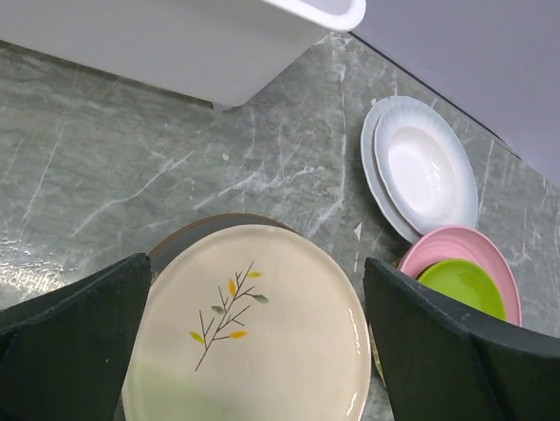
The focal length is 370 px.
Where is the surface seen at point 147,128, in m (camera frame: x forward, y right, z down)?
(0.341, -0.122, -0.075)

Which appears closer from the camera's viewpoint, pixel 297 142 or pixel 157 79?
pixel 157 79

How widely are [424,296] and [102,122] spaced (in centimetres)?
31.1

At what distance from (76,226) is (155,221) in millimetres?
61

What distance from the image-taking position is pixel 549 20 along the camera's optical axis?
49.3 cm

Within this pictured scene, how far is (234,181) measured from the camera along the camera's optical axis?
372 mm

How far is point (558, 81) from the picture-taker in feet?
1.86

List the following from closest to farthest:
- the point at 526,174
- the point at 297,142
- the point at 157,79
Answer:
the point at 157,79 → the point at 297,142 → the point at 526,174

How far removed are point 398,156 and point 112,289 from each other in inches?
17.02

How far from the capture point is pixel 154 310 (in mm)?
255

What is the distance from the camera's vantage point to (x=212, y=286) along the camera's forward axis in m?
0.28

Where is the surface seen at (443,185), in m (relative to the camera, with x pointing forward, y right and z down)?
(0.499, 0.218, -0.033)

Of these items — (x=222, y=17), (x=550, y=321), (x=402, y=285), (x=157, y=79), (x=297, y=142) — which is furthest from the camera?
(x=550, y=321)

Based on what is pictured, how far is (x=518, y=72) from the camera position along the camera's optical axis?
56.8cm

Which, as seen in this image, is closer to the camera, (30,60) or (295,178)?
(30,60)

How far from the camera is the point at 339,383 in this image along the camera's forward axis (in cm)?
31.7

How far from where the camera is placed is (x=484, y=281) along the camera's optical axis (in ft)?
1.37

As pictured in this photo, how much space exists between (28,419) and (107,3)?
249 mm

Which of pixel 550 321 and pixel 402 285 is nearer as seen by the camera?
pixel 402 285

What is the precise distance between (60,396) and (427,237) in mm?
368

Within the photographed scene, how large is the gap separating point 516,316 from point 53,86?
1.763 ft

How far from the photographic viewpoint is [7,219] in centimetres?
26.4

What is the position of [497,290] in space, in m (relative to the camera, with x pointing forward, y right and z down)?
(0.420, 0.246, 0.090)
